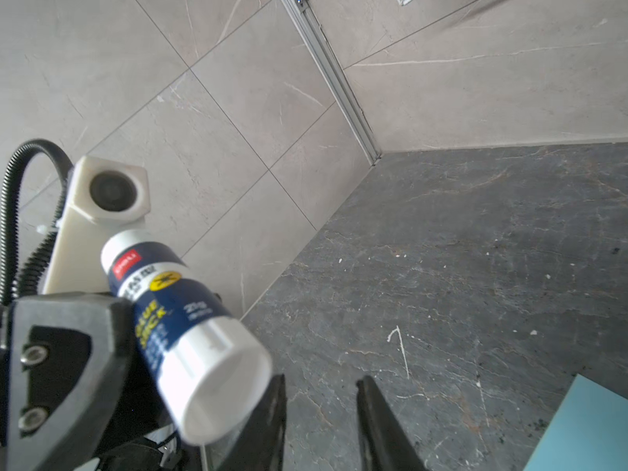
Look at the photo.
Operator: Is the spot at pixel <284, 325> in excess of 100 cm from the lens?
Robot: No.
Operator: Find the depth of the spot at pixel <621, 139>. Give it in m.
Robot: Along the camera's viewing axis, the spot at pixel <621, 139> is 0.348 m out.
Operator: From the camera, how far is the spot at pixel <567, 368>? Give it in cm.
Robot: Along the camera's viewing axis, the spot at pixel <567, 368> is 24.0 cm out.
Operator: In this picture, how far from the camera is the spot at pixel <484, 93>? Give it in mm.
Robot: In camera coordinates, the spot at pixel <484, 93> has a depth of 465 mm.
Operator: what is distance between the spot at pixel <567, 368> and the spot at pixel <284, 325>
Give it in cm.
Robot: As the crow flies, the spot at pixel <567, 368> to the spot at pixel <284, 325> is 41.7 cm.
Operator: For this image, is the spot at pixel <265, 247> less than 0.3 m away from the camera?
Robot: No.
